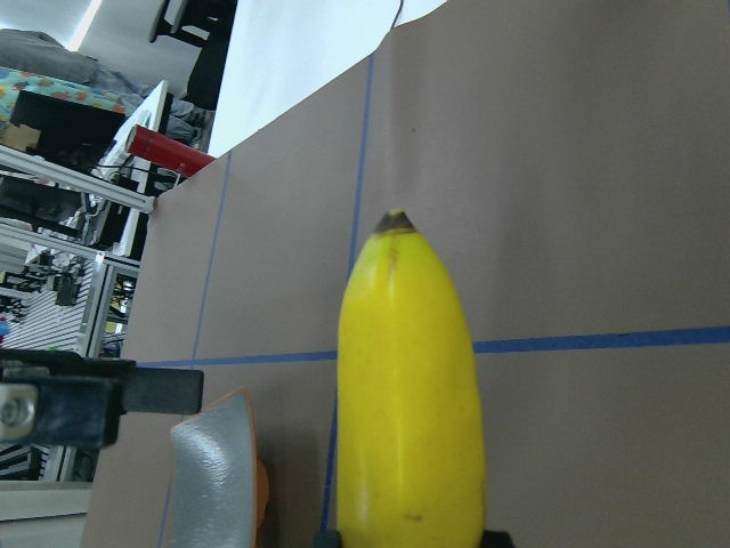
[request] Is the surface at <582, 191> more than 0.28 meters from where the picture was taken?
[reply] Yes.
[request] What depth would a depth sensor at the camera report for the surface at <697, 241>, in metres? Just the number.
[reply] 0.340
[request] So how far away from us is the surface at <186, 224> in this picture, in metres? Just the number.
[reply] 1.072
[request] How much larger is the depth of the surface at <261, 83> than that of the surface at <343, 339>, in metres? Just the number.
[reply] 1.081
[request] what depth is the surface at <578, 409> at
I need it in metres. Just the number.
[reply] 0.370
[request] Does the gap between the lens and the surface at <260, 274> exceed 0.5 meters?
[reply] Yes.
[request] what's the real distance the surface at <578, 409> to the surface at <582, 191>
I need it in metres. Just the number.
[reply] 0.167
